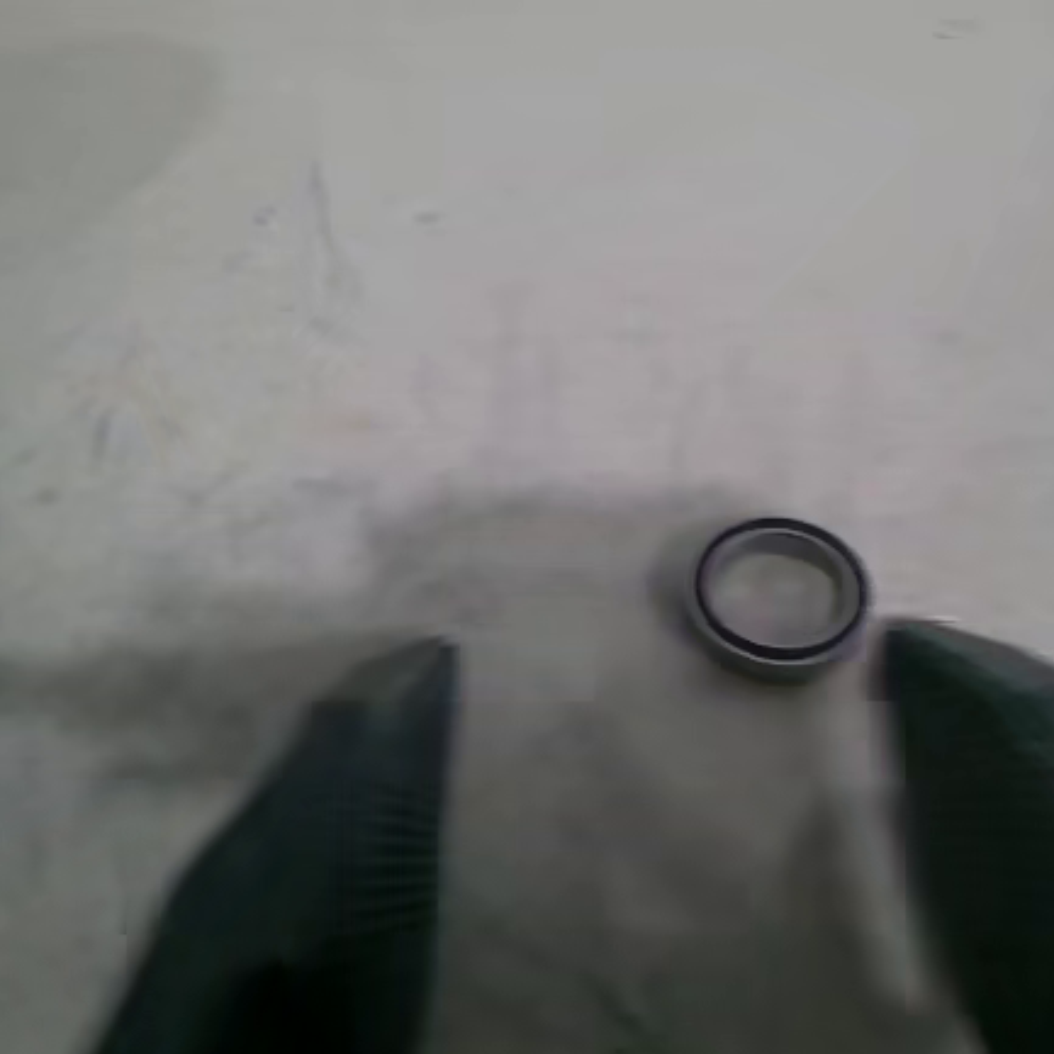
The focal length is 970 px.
Tell me how wide the round grey metal puck is. 20 millimeters
What is the distance between the camera and the round grey metal puck? 116 millimeters
